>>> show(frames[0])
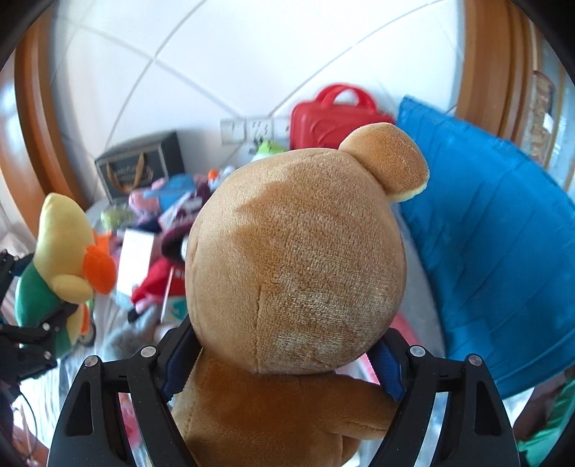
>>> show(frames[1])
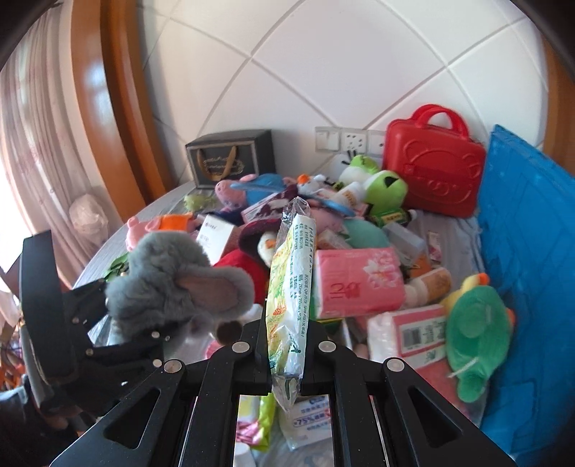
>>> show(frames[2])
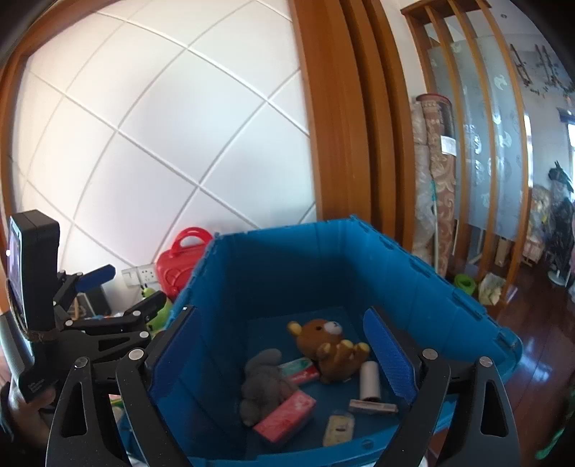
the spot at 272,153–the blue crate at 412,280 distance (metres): 0.69
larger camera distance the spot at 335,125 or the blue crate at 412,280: spot at 335,125
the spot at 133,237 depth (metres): 0.74
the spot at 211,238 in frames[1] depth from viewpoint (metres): 0.39
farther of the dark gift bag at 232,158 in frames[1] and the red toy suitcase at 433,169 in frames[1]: dark gift bag
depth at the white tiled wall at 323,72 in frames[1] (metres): 0.49
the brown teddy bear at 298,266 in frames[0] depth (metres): 0.06
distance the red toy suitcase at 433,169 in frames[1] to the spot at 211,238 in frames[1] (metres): 0.54
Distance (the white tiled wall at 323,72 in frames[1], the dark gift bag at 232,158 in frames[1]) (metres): 0.39
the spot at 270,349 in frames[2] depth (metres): 0.49
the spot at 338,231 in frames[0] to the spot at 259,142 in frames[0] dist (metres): 0.64
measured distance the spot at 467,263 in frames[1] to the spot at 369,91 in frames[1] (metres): 0.53
